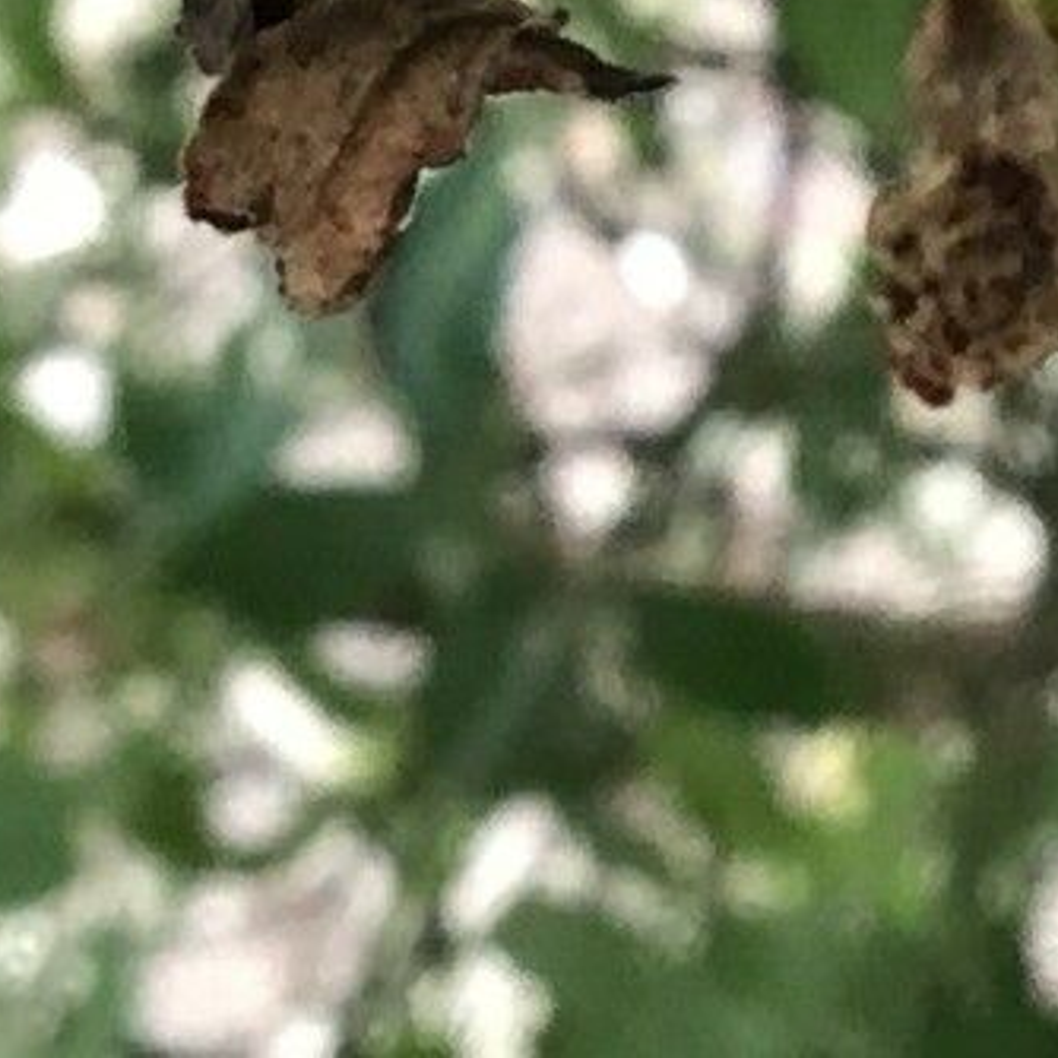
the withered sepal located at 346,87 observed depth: 20cm
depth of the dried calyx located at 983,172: 20cm
